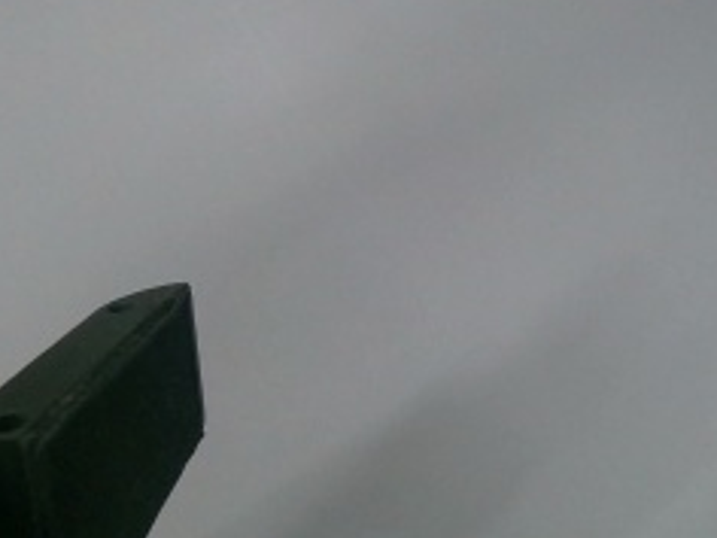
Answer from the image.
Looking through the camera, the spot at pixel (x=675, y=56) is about 8 inches away.
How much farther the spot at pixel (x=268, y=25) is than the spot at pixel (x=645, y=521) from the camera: 4 inches.
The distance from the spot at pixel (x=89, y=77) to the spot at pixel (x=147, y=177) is 2 inches.
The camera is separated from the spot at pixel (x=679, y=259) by 6 inches.
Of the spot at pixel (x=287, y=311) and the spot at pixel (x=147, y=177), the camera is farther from the spot at pixel (x=147, y=177).
